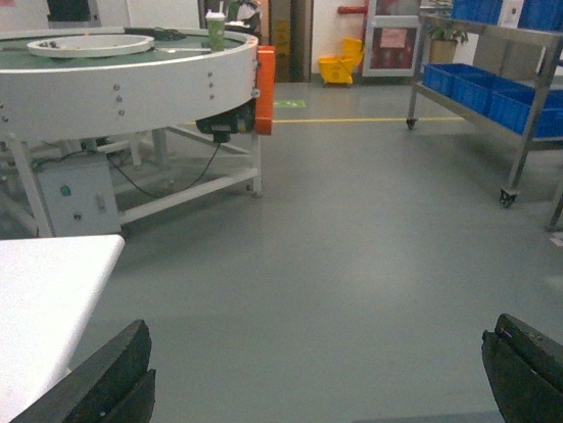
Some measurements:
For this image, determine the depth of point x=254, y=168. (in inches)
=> Approximately 93.8 inches
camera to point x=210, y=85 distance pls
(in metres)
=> Approximately 1.725 metres
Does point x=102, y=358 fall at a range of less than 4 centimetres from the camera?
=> Nope
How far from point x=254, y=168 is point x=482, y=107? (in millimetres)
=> Approximately 1497 millimetres
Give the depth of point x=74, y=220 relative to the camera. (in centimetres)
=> Approximately 167.9 centimetres
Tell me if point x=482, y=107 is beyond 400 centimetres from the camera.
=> Nope
